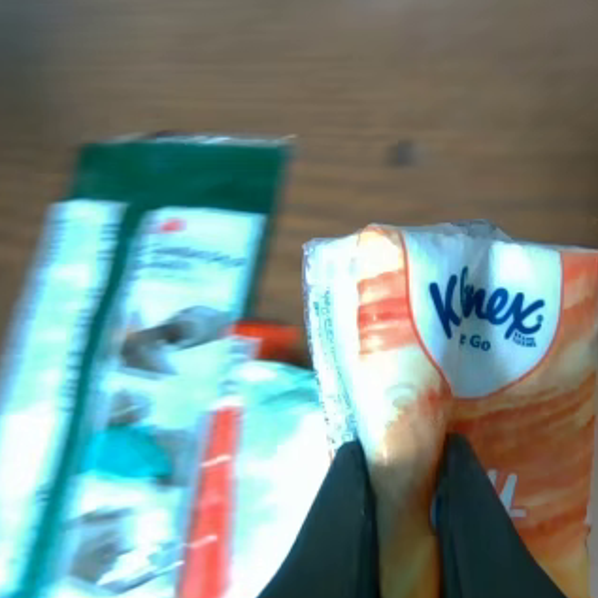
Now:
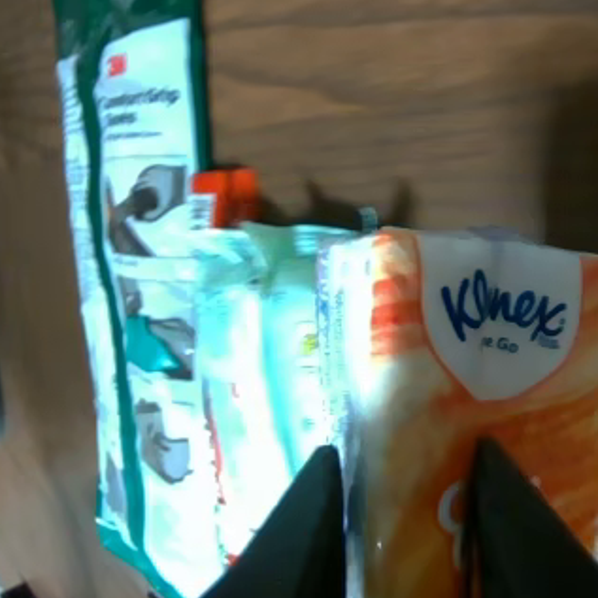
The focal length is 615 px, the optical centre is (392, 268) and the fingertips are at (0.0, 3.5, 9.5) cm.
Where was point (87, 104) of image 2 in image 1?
[121, 243]
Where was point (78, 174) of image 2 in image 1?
[83, 294]
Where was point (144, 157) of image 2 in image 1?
[191, 298]
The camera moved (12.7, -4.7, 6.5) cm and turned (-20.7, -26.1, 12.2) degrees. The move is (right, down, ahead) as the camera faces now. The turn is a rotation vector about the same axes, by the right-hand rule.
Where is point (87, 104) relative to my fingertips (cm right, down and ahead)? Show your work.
Match in image 1: (121, 243)
Lens distortion: small
With the camera's turn undone = (121, 243) rotated by (20.7, 26.1, -12.2) degrees = (387, 47)
Disparity in x = 387 - 87 = 300 px
Pixels from centre = 387 - 392 = -5 px
Depth = (focal length × move right - pixels from centre × move ahead) / disparity = (615 × 12.7 - (-5) × 6.5) / 300 = (7810.5 - (-32.5)) / 300 = 7843 / 300 = 26.1 cm
Right of the camera ≈ -13.1 cm
Down from the camera ≈ -7.0 cm
Offset = (right, down, depth) - fingertips = (-13.1, -7.0, 26.1) - (0.0, 3.5, 9.5) = (-13.1, -10.5, 16.6) cm
If I closed now, would that point be between the fingertips? no
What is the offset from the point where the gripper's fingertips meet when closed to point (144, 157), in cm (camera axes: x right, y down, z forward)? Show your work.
Match in image 1: (191, 298)
Lens distortion: small
With the camera's turn undone = (191, 298) rotated by (20.7, 26.1, -12.2) degrees = (464, 83)
Disparity in x = 464 - 144 = 320 px
Pixels from centre = 464 - 392 = 72 px
Depth = (focal length × move right - pixels from centre × move ahead) / disparity = (615 × 12.7 - 72 × 6.5) / 320 = (7810.5 - 468) / 320 = 7342.5 / 320 = 22.9 cm
Right of the camera = (x - centre x) × depth / focal length = (144 - 392) × 22.9 / 615 = -9.2 cm
Down from the camera = (y - centre y) × depth / focal length = (157 - 268) × 22.9 / 615 = -4.1 cm
Offset = (right, down, depth) - fingertips = (-9.2, -4.1, 22.9) - (0.0, 3.5, 9.5) = (-9.2, -7.6, 13.4) cm
If I closed now, would that point be between the fingertips? no
